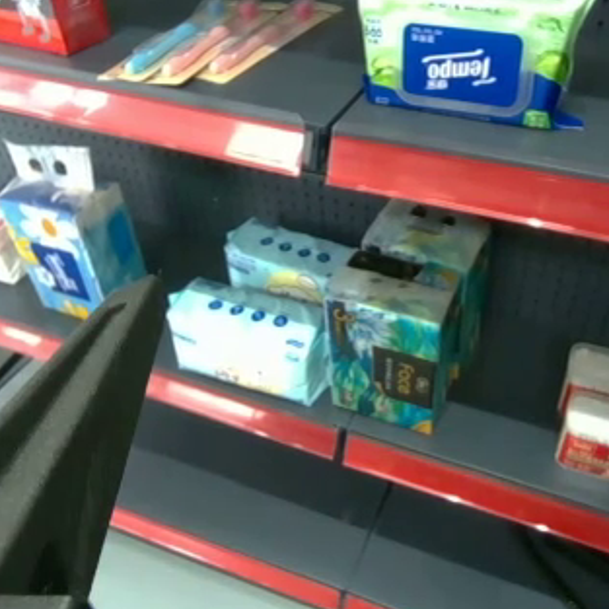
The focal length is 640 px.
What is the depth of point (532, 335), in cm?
88.5
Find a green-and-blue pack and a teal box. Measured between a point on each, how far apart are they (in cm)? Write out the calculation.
Green-and-blue pack: pixel (469, 39), depth ~ 48.7 cm
Teal box: pixel (392, 302), depth ~ 66.5 cm
Difference across the image ~ 20.2 cm
Depth difference = 66.5 - 48.7 = 17.8 cm
Distance = sqrt(difference across the image**2 + depth difference**2) = sqrt(20.2**2 + 17.8**2) = 26.9 cm
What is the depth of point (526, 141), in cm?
50.1
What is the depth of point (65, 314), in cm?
89.3
